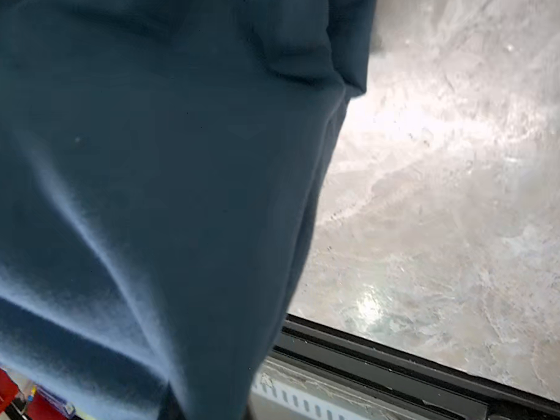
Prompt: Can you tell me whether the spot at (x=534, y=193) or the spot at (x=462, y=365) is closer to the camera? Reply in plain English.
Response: Looking at the spot at (x=534, y=193) and the spot at (x=462, y=365), the camera sits closer to the spot at (x=534, y=193).

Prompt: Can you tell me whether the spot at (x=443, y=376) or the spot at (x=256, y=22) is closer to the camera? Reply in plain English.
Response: Looking at the spot at (x=443, y=376) and the spot at (x=256, y=22), the camera sits closer to the spot at (x=256, y=22).

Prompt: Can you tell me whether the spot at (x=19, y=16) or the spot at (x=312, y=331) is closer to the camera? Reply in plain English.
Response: Looking at the spot at (x=19, y=16) and the spot at (x=312, y=331), the camera sits closer to the spot at (x=19, y=16).

